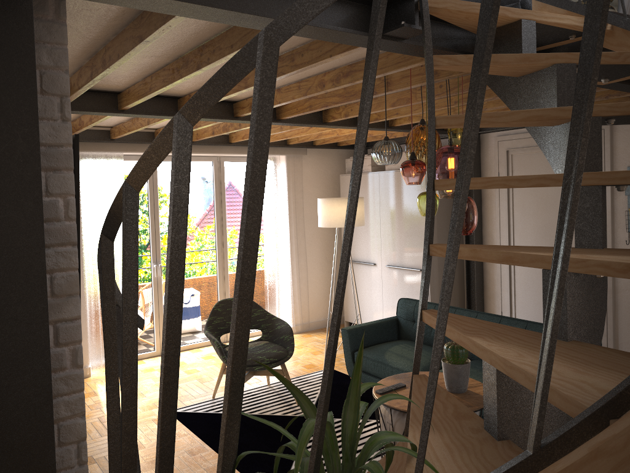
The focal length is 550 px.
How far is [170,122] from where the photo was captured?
1145 millimetres

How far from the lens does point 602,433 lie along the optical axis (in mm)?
920

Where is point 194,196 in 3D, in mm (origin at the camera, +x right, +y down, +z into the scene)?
(-1407, -200, 6375)

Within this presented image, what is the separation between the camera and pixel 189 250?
6.35 metres

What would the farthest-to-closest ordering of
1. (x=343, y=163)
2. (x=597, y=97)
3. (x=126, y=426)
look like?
1. (x=343, y=163)
2. (x=597, y=97)
3. (x=126, y=426)

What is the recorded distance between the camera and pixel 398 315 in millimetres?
5028

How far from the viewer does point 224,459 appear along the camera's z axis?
3.65 feet

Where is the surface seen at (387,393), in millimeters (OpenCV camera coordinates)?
(414, 1029, 3121)

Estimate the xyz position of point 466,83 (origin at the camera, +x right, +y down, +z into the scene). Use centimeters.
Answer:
(97, -83, 350)

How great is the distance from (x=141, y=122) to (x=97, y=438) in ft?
8.32

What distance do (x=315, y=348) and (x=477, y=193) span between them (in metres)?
2.51

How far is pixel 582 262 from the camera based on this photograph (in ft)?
4.65

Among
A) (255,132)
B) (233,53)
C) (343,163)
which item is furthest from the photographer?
(343,163)

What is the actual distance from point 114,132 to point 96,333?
2.01 metres

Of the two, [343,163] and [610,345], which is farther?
[343,163]

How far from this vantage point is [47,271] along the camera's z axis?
1536mm

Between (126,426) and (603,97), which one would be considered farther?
(603,97)

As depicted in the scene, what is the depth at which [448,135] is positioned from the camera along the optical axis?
3.19 m

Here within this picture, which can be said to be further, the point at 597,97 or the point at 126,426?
the point at 597,97

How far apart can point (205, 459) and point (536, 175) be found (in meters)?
3.01

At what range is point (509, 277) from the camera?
5.68 m

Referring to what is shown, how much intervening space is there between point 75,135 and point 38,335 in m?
0.77

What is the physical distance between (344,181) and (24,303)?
5.73 m
